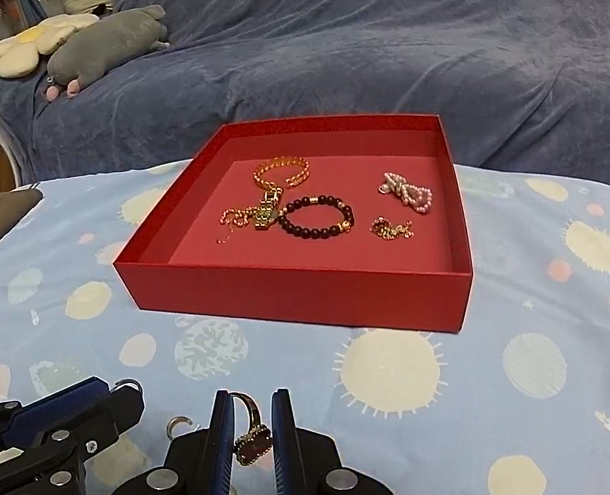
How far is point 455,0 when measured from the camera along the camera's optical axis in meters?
0.917

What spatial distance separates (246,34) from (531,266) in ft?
3.589

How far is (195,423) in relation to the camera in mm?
214

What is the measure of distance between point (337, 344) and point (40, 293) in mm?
283

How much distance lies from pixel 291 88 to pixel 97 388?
76.6cm

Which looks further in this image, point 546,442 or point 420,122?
point 420,122

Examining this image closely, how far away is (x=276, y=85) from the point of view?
81.3 centimetres

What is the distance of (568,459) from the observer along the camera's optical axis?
16.5 centimetres

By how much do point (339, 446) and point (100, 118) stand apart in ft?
3.383

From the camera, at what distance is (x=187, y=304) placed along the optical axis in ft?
0.907

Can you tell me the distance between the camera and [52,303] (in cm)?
31.2

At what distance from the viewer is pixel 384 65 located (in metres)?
0.757

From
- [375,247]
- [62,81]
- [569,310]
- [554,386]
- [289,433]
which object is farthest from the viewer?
[62,81]

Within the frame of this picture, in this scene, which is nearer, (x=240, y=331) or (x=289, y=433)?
(x=289, y=433)

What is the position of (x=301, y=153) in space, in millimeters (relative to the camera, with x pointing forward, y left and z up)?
(443, 3, 105)

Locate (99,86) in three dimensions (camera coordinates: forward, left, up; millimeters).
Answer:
(982, 562, 481)

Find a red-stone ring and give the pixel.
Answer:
(253, 440)

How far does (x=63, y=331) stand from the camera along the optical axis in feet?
0.928
